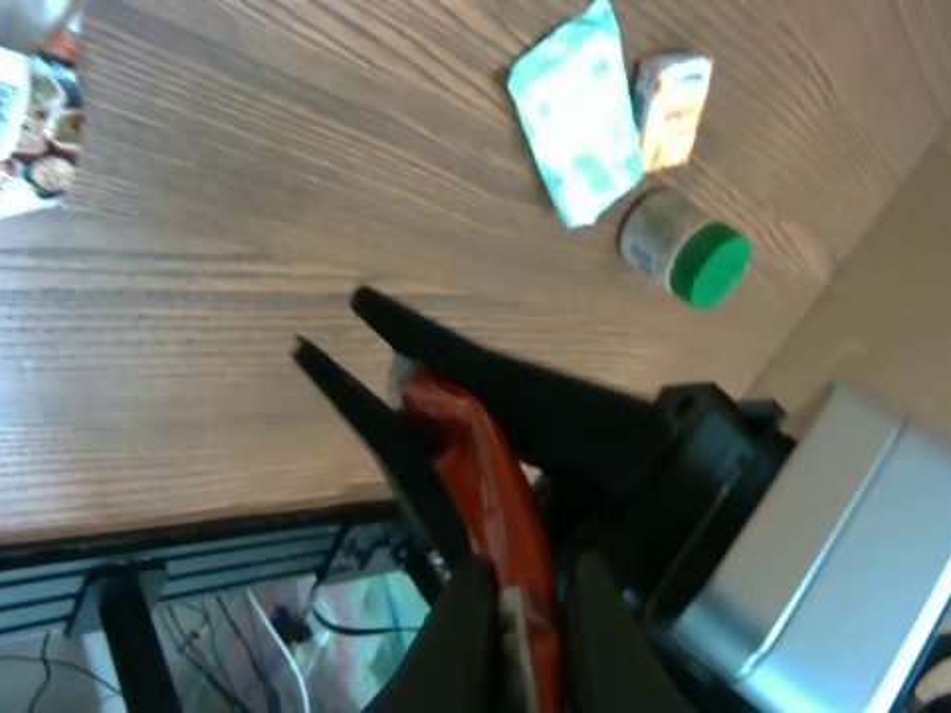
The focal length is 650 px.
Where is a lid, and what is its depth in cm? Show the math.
Location: (710, 266)
Edge pixels: (687, 300), (733, 231)
Size in the image = √((733 − 687)² + (300 − 231)²) = 83 px
Physical size ≈ 6.1 cm
Distance from the camera = focal length × physical size ÷ size in the image = 650 × 6.1 ÷ 83 = 47.8 cm
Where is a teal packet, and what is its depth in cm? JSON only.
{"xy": [569, 82], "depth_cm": 37.8}
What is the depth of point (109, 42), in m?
0.249
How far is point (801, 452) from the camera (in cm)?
8.1
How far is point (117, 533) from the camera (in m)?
0.396
